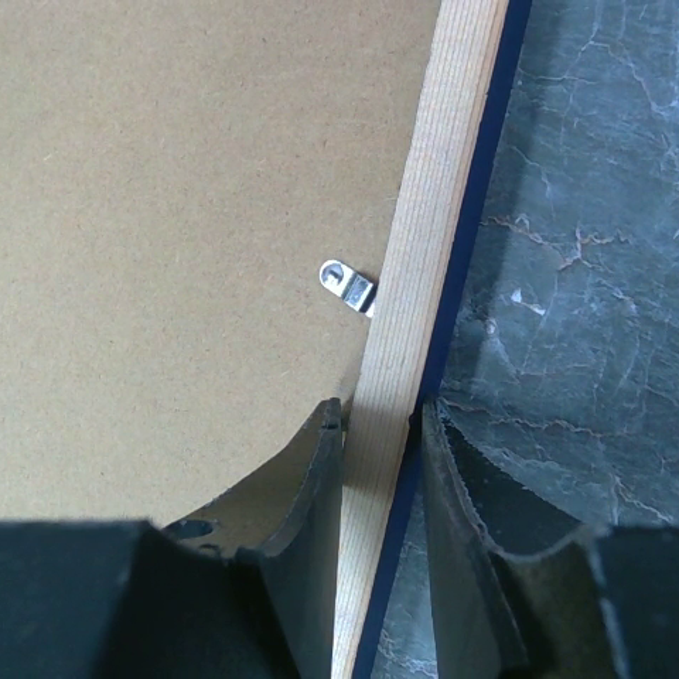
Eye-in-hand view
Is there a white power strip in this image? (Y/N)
N

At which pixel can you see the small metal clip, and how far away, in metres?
(348, 287), 0.15 metres

